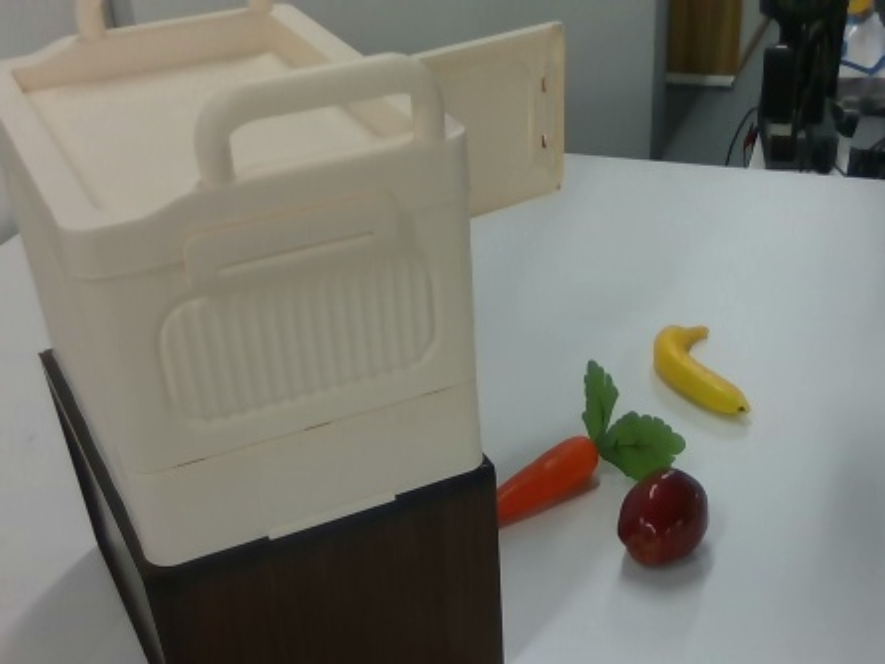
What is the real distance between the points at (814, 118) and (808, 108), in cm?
1.1
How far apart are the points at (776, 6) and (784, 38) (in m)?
0.026
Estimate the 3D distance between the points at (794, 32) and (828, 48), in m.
0.058
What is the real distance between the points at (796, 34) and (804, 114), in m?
0.129
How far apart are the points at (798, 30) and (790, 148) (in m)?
0.098
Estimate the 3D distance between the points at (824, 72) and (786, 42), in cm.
8.7
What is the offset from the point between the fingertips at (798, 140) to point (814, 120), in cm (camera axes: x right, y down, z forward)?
2.1, -2.6, 2.7
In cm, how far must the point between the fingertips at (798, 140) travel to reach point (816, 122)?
4.3
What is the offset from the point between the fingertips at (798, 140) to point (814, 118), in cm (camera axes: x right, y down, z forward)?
2.1, -2.8, 2.6
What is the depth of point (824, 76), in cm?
110.7
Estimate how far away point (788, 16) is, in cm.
101.4
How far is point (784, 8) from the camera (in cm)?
101.2
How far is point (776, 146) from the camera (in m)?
1.063
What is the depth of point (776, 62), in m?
1.009
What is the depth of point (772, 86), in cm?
101.9
